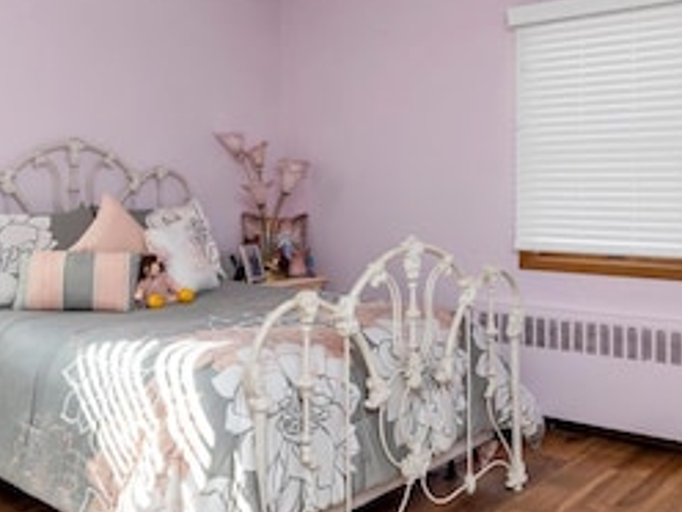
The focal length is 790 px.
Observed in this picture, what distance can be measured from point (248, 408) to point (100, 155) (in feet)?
7.66

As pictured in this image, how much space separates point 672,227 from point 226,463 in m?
2.33

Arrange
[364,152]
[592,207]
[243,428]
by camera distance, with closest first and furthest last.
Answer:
[243,428], [592,207], [364,152]

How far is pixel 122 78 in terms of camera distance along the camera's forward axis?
423cm

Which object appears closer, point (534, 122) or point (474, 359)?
point (474, 359)

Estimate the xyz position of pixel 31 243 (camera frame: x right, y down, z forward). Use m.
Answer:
(-1.36, -0.07, 3.60)

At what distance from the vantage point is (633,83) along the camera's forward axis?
355 cm

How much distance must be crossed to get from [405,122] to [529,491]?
7.00 ft

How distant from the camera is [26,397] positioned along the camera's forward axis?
291 centimetres

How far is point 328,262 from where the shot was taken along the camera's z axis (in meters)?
4.94

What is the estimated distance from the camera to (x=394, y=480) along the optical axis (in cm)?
283

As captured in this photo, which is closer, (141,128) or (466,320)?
(466,320)

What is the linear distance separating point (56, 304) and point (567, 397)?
2.39 meters

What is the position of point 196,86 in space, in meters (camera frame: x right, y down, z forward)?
(-0.84, -1.00, 4.60)

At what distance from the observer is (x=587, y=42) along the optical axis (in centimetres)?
367

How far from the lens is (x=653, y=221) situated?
11.7 ft

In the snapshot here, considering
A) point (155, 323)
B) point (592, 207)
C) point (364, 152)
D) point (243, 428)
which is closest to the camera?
point (243, 428)

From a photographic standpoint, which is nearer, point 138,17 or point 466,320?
point 466,320

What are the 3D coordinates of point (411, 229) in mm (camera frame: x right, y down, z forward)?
(412, -162, 4504)

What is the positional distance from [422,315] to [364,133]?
2023 millimetres

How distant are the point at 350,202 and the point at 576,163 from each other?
1481 mm

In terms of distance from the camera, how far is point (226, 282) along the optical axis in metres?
4.43

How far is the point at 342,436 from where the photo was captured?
8.37ft
